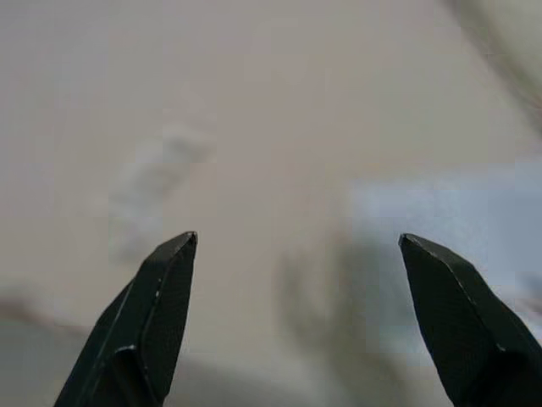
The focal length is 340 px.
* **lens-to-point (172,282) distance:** 0.086m
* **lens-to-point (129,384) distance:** 0.067m
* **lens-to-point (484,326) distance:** 0.069m
